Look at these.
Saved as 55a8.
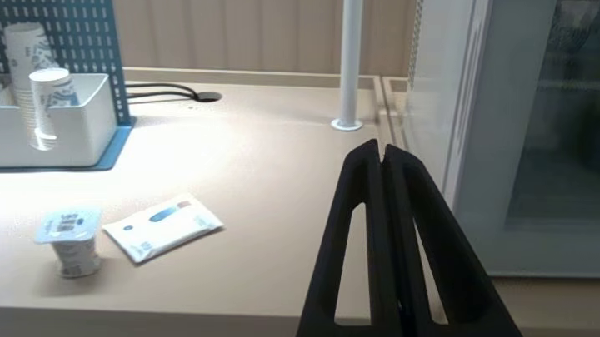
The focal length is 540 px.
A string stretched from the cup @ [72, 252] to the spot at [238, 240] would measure 19 centimeters.
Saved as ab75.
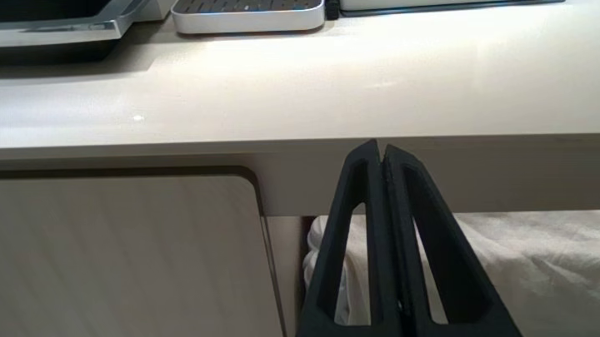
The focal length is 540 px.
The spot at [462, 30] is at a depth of 65 centimeters.
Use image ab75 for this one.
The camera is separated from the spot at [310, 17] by 67 centimeters.
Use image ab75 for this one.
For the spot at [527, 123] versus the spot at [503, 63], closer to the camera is the spot at [527, 123].
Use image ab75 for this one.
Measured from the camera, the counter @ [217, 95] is 58 centimeters away.
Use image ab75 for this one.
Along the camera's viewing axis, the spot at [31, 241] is 60 centimeters out.
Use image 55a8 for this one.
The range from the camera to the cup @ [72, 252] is 62 centimeters.
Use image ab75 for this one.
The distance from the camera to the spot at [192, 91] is 58 centimeters.
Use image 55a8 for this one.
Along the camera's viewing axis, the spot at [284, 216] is 75 centimeters out.
